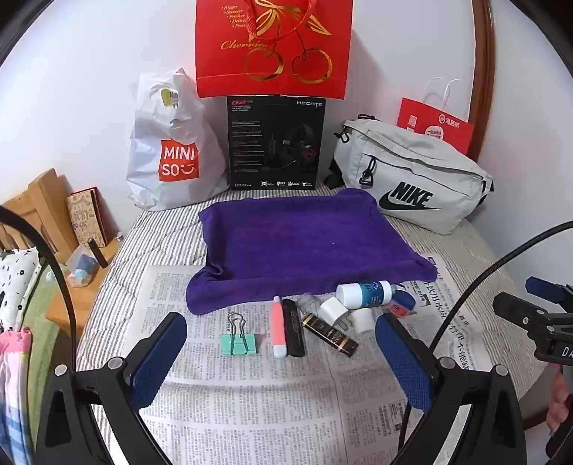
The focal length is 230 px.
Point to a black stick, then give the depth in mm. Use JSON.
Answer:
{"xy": [294, 330], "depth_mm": 256}

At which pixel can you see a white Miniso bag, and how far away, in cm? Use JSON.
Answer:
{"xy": [169, 148], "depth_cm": 38.5}

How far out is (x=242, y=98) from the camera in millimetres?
406

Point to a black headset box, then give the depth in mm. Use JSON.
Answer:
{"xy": [276, 140], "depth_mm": 477}

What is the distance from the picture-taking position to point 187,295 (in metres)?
0.276

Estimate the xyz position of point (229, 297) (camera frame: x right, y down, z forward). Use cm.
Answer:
(-7.6, 8.7, 28.9)

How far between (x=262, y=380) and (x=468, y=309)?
36.3 centimetres

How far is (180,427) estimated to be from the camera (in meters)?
0.152

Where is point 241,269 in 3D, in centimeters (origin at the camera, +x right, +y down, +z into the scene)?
(-6.9, 5.7, 34.3)

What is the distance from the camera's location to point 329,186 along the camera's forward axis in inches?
23.22

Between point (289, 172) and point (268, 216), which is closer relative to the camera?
point (268, 216)

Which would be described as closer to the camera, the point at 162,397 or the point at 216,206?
the point at 162,397

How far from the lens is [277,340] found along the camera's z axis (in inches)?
9.71

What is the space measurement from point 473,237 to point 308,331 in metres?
0.538

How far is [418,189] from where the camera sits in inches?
16.80

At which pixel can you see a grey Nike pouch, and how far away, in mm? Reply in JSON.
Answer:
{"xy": [413, 178], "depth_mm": 428}

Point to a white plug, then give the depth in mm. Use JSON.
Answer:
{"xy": [332, 309], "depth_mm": 270}

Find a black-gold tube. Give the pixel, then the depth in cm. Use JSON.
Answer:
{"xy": [329, 335], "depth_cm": 25.5}

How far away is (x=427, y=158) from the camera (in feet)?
1.373

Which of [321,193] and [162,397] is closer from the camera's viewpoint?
[162,397]

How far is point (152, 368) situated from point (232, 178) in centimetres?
50.4

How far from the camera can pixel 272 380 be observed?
8.35 inches

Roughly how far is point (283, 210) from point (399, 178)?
0.262m
